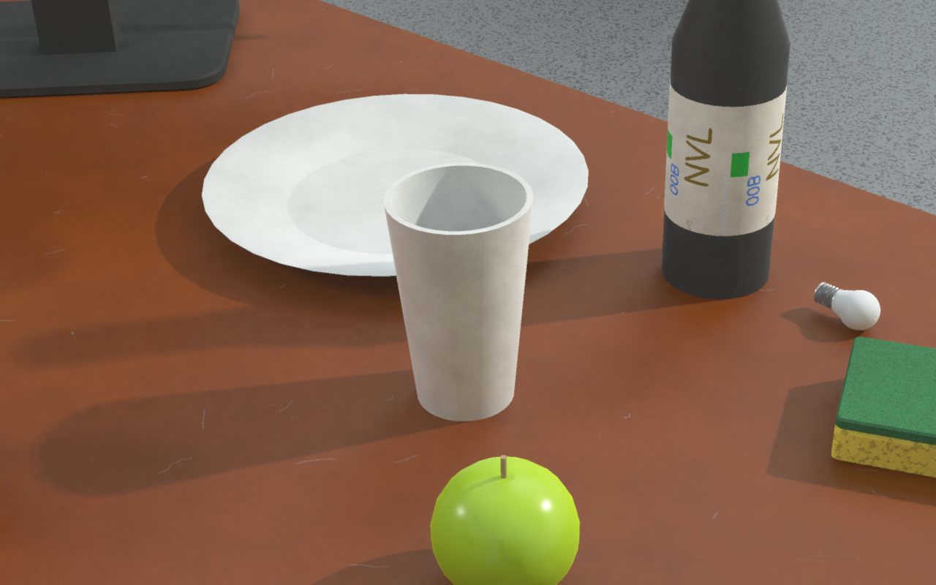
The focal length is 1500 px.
[request] Report the depth difference of the spot at (375, 208) with respect to the bulb at (850, 306). No need to be exact.
[reply] about 13 cm
[request] How far off is the plate at (349, 163) from whoever took this picture? No need to be exact.
[reply] about 96 cm
[request] Tell me the distance between the bulb at (850, 306) and the cup at (461, 282). No need to be exact.
[reply] about 22 cm
[request] Which of the cup at (461, 282) or the spot at (608, 262) is the shorter distance from the camera?
[reply] the cup at (461, 282)
[request] From this vantage point, how far off is the spot at (75, 472)? No need to be exact.
[reply] about 71 cm
[request] Work out how far the spot at (341, 230) is from the camera's viewpoint. No need to be exact.
[reply] about 88 cm
